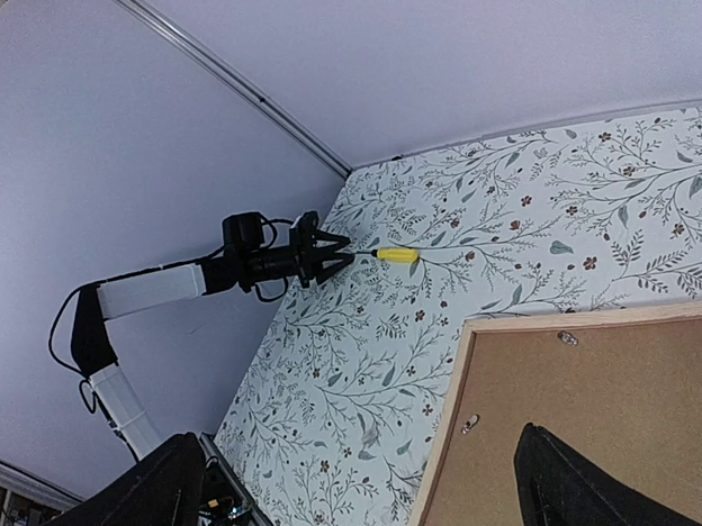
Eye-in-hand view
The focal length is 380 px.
[request] I need the actual distance from the backing board at x=600, y=388 to point x=68, y=414, not the on-screen one.
[reply] 893 mm
[request] I need the actual distance from point x=249, y=15 to point x=456, y=319, not the on-screen one.
[reply] 633 mm
[request] I need the actual distance from point x=353, y=173 to point x=432, y=462, not the on-screen one.
[reply] 699 mm
[request] I need the actual distance from point x=636, y=215 to point x=342, y=408, not the on-screen one.
[reply] 454 mm
[request] distance camera the backing board at x=600, y=388
[reply] 278 mm
[request] closest to cam between point x=432, y=462 and point x=249, y=15?
[reply] point x=432, y=462
[request] Point x=353, y=173 — depth?
[reply] 908 mm
[request] Pick the nearer of point x=68, y=414 and point x=342, y=408.
[reply] point x=342, y=408
